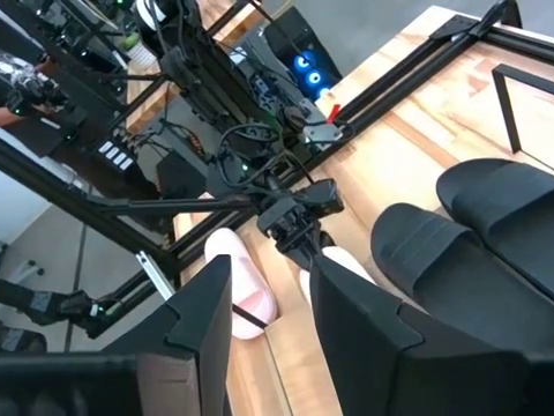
[INFO] point (390, 135) depth from viewpoint: 68 centimetres.
[INFO] point (246, 130) distance to camera: 55 centimetres.
[INFO] depth reading for point (231, 20): 153 centimetres.
[INFO] point (79, 139) z-depth: 170 centimetres.
